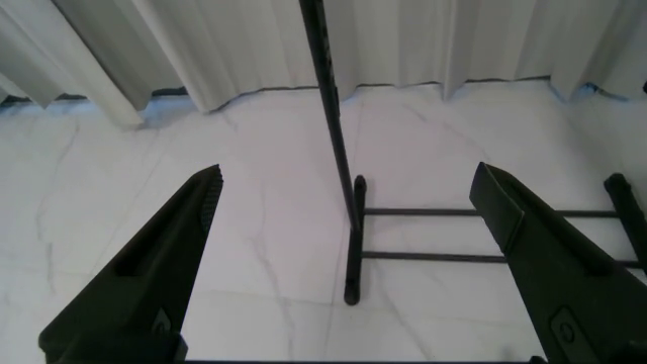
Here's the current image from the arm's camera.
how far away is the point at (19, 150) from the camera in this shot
~1.48 meters

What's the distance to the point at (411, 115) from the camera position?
~1.22 meters

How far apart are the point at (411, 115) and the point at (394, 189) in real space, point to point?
~0.34 meters

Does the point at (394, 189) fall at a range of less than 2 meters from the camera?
yes

